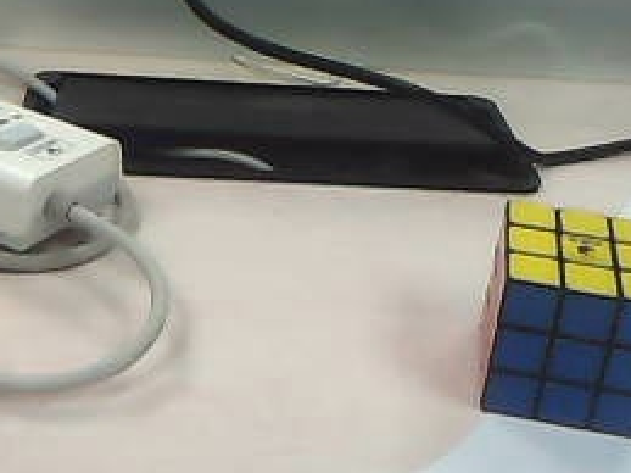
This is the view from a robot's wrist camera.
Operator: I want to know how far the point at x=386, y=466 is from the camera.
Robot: Estimated at 37.4 cm.
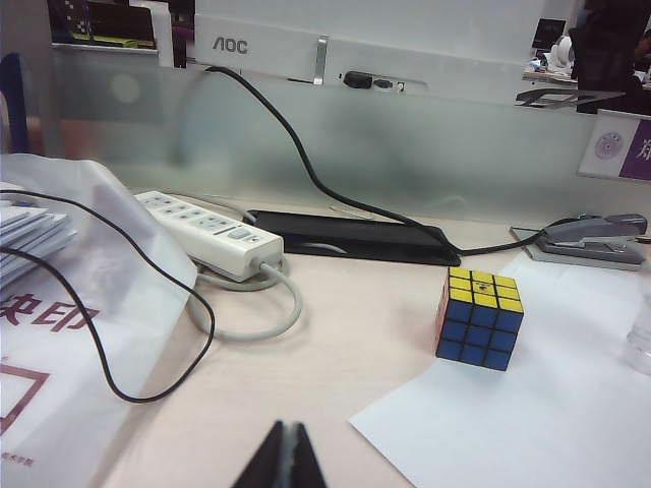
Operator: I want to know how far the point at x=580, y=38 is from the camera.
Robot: Estimated at 191.3 cm.
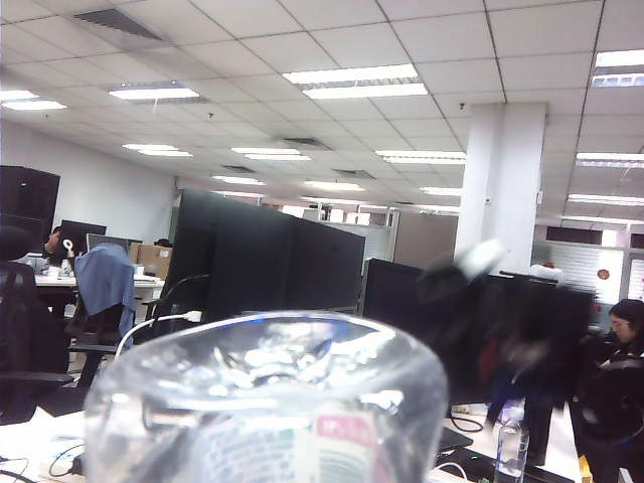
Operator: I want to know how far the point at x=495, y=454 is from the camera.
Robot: Estimated at 126.4 cm.
